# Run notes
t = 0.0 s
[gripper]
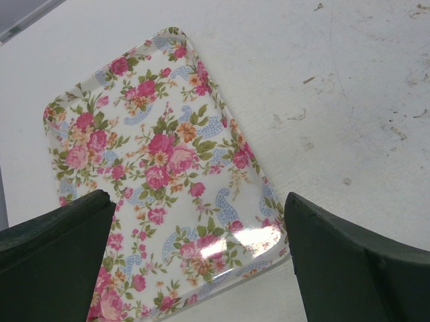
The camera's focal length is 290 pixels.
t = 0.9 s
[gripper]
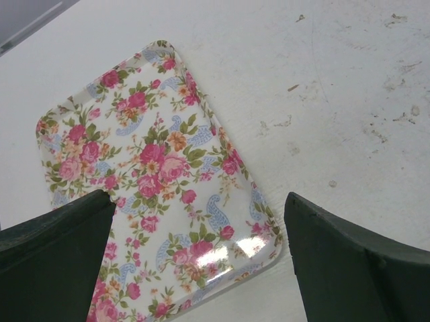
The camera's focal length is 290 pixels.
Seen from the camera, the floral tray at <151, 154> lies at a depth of 32.7 cm.
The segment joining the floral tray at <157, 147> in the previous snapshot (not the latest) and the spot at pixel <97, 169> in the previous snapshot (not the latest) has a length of 8.0 cm.
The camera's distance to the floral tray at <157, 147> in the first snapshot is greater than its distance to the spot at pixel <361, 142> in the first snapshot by 5.7 cm.
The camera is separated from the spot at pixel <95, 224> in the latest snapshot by 12.5 cm.
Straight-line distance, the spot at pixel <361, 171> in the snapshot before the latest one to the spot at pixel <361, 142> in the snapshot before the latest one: 2.7 cm.
